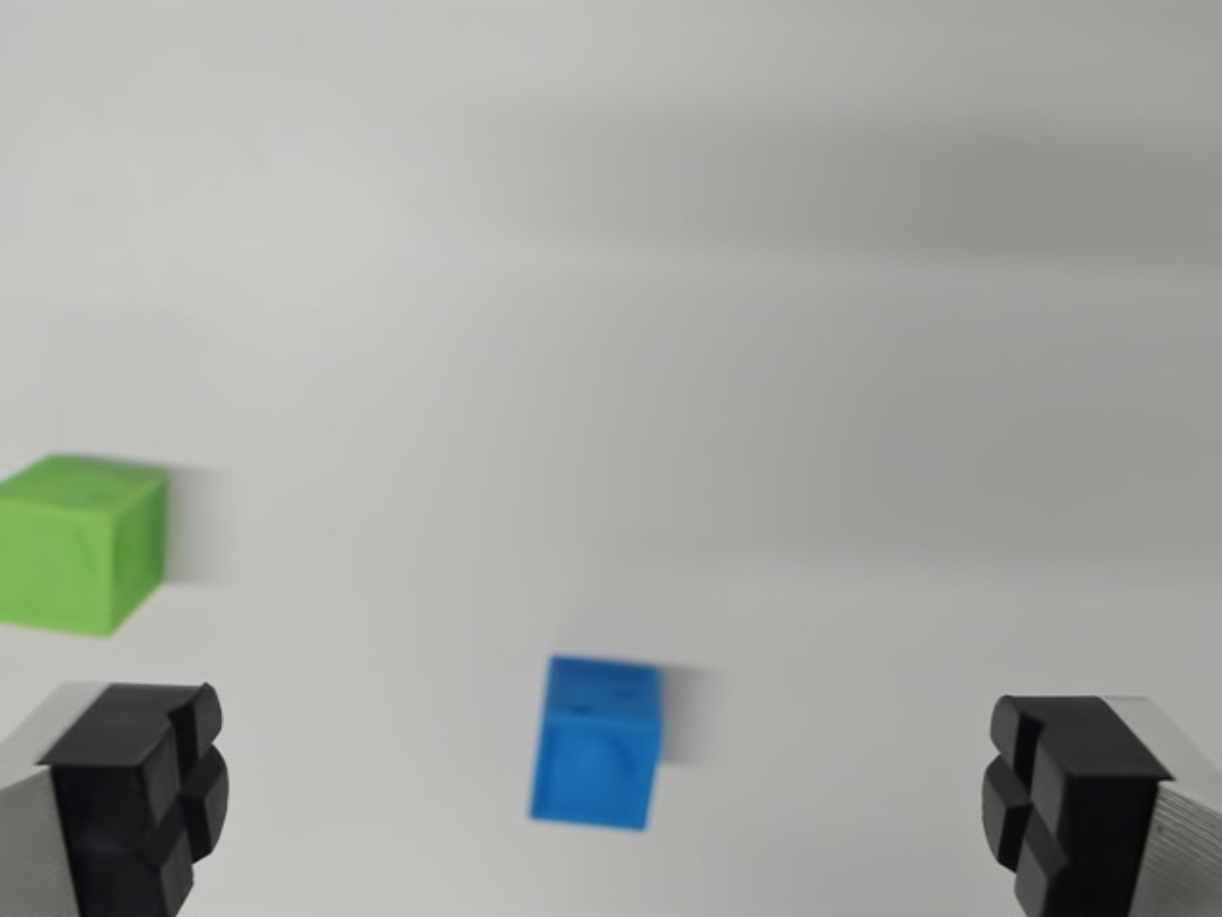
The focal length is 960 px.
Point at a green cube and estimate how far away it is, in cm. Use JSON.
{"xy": [81, 543], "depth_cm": 39.0}
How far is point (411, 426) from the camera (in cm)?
43.3
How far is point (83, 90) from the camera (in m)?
0.389
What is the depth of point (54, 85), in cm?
38.8
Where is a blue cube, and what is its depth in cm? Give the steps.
Position in the image: (600, 744)
Opposite edges: (590, 824), (608, 662)
Apparent size = sqrt((608 - 590)^2 + (824 - 662)^2) = 163 px
Physical size ≈ 7.3 cm
Distance = focal length * physical size / apparent size = 960 * 7.3 / 163 = 43.0 cm
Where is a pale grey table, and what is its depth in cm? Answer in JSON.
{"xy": [764, 344], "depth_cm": 42.6}
